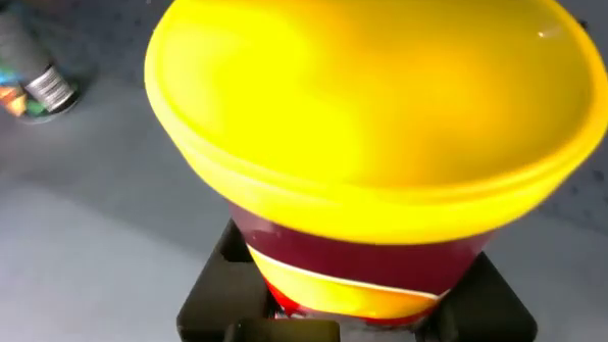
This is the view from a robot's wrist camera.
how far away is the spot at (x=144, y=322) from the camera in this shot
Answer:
0.236 metres.
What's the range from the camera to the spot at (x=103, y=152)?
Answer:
0.325 metres.
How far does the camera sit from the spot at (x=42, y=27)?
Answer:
0.375 metres.
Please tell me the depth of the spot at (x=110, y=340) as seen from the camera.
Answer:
0.231 metres.
